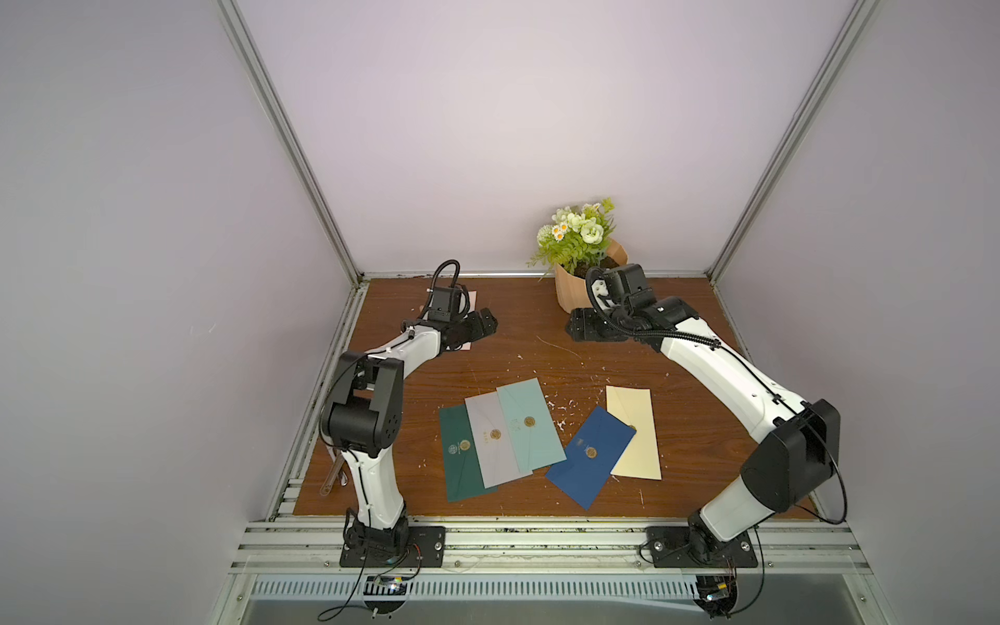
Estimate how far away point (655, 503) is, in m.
0.813
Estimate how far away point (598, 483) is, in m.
0.826
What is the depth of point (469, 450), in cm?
87.5
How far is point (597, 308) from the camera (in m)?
0.741
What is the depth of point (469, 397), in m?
0.960
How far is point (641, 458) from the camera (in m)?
0.859
